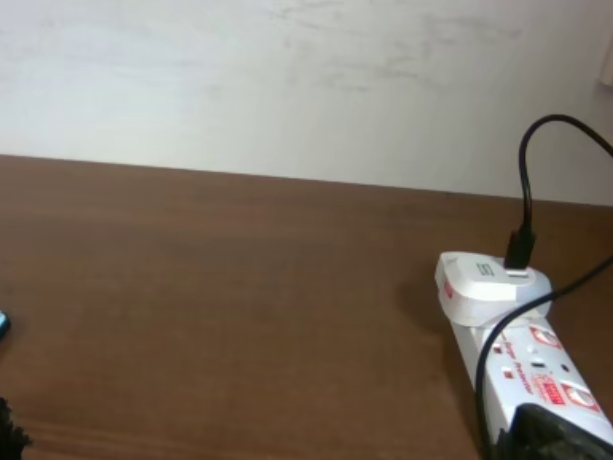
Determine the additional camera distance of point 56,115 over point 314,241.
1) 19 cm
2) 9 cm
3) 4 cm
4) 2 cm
2

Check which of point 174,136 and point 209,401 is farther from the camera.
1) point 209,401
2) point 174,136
2

